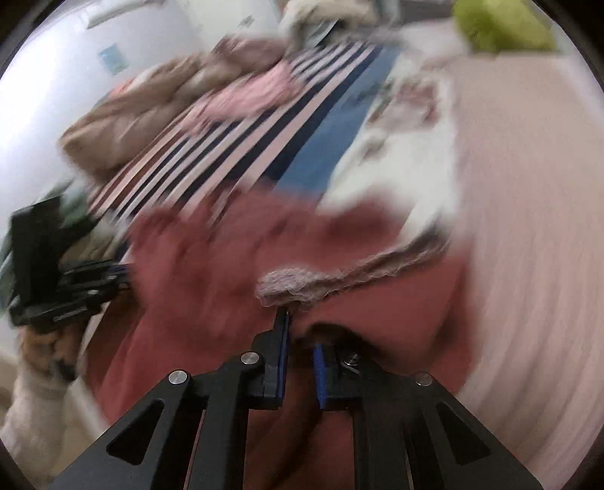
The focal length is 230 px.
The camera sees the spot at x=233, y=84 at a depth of 70.4 centimeters.
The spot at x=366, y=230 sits 14.9 centimeters from the camera.
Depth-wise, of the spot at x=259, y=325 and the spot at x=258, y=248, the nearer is the spot at x=259, y=325.
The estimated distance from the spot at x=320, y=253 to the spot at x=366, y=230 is 3.5 centimeters.
